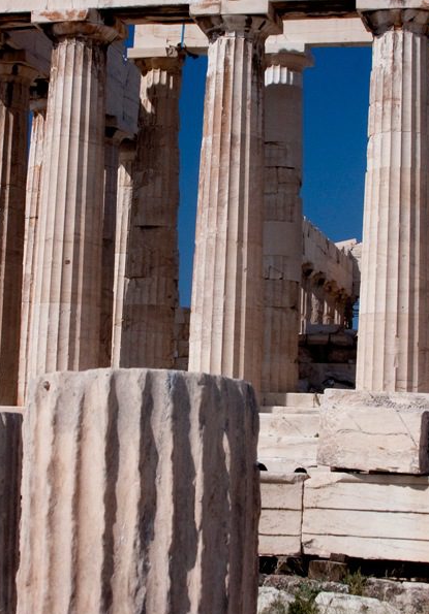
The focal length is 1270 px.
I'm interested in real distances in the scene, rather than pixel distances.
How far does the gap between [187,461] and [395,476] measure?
7.79 m

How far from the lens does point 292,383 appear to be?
2365 centimetres

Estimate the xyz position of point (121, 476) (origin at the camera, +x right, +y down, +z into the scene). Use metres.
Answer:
(-0.38, 0.68, 5.15)

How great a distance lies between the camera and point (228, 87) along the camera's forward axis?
20856 mm

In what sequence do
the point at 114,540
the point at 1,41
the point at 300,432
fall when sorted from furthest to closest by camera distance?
the point at 1,41
the point at 300,432
the point at 114,540

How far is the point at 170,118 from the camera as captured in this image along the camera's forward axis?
25.1 metres

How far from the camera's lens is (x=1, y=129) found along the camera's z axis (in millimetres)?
24121

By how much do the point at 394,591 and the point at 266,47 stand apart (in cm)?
1443

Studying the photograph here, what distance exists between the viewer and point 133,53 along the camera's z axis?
25.3 metres

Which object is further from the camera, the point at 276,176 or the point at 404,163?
the point at 276,176

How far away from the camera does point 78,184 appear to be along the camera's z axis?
21527 millimetres

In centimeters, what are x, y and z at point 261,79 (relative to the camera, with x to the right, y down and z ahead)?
(78, -383, 2120)

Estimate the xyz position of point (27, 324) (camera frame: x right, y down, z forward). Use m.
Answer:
(-3.43, 0.32, 23.28)

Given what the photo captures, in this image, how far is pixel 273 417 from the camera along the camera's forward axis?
1926 centimetres

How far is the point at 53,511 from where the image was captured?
523cm

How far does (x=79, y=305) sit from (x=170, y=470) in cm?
1636

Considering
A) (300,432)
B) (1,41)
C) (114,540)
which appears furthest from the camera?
(1,41)

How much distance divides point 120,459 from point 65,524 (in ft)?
1.14

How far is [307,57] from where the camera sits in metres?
24.5

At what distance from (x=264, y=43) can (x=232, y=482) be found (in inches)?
660

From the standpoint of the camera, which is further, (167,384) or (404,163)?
(404,163)

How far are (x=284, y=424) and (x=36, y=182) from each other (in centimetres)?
935

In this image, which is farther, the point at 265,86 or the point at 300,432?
the point at 265,86
